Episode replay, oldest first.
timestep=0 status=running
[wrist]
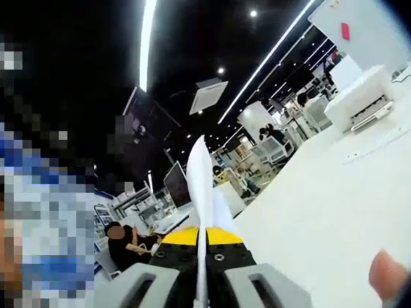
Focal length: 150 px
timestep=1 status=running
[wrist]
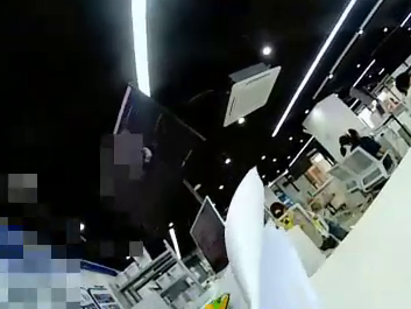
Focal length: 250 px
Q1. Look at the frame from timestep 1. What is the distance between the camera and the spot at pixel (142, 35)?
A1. About 176.3 centimeters.

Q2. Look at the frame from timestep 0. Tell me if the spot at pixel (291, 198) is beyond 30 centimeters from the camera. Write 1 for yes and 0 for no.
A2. 1

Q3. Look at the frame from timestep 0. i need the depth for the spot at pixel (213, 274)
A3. The depth is 5.5 centimeters.

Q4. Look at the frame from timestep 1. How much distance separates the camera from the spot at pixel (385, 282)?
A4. 25.0 centimeters or so.

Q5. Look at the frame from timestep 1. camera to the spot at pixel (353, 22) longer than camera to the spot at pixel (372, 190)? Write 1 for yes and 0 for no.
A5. 1

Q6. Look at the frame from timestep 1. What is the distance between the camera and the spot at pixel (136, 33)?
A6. Approximately 171.3 centimeters.

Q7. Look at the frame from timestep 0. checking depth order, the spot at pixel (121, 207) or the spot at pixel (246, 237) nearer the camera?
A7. The spot at pixel (246, 237) is in front.

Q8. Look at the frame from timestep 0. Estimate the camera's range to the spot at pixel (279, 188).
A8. It's 59.9 centimeters away.

